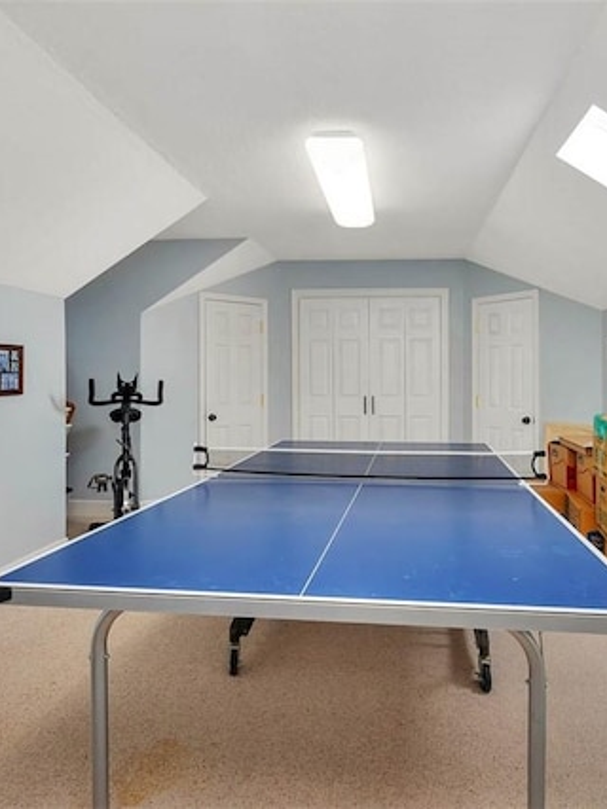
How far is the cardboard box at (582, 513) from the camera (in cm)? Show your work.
Endpoints: (577, 492), (584, 534)
Real size ≈ 30.4 cm
Size in the image = sqrt((584 - 577)^2 + (534 - 492)^2) = 43 px
Focal length ≈ 520 px
Depth = focal length * real size / size in the image = 520 * 30.4 / 43 = 367.6 cm
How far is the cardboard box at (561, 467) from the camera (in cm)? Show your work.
Endpoints: (562, 441), (561, 488)
Real size ≈ 38.6 cm
Size in the image = sqrt((562 - 561)^2 + (488 - 441)^2) = 47 px
Depth = focal length * real size / size in the image = 520 * 38.6 / 47 = 427.1 cm
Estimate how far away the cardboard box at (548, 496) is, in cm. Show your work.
Endpoints: (531, 484), (565, 514)
Real size ≈ 36.3 cm
Size in the image = sqrt((565 - 531)^2 + (514 - 484)^2) = 45 px
Depth = focal length * real size / size in the image = 520 * 36.3 / 45 = 419.5 cm
